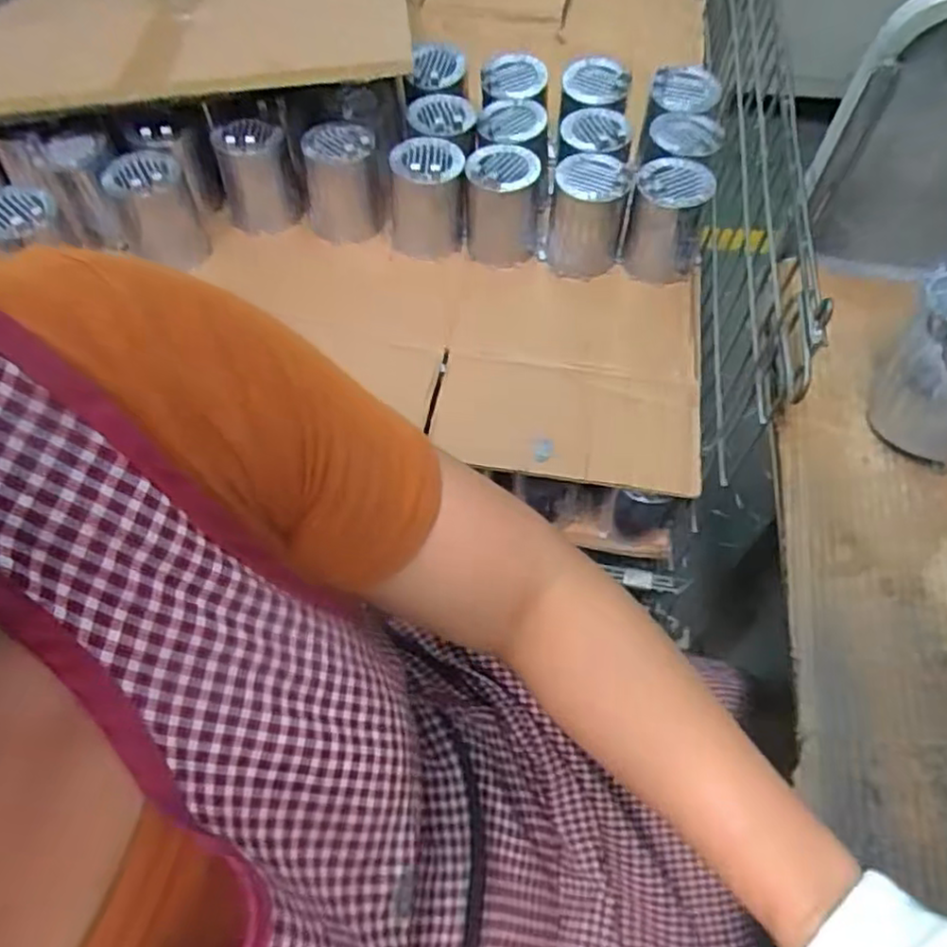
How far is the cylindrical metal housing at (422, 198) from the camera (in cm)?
85.8
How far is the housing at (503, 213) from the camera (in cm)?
85.5
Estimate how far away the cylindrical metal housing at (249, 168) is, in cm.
86.7
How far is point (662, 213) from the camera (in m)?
0.790
